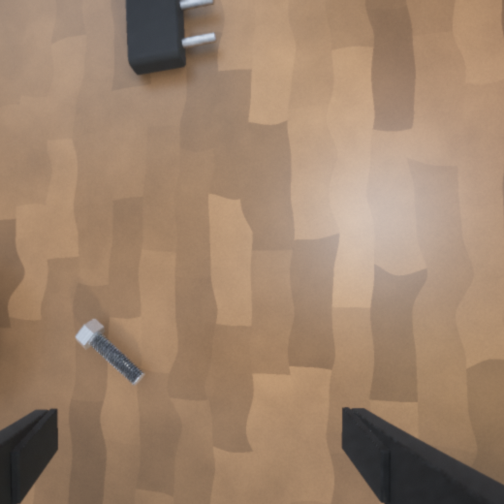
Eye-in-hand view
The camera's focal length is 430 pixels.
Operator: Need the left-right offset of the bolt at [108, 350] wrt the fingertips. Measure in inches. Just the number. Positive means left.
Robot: 1.7
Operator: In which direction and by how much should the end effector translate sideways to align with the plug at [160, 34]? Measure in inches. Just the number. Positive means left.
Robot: 0.7
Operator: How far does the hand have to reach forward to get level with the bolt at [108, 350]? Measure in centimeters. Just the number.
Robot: 6.9
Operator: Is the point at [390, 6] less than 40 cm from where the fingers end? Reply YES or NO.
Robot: YES
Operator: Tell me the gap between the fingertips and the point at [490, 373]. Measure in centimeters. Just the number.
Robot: 12.4
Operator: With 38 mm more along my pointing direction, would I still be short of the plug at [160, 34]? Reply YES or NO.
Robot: YES
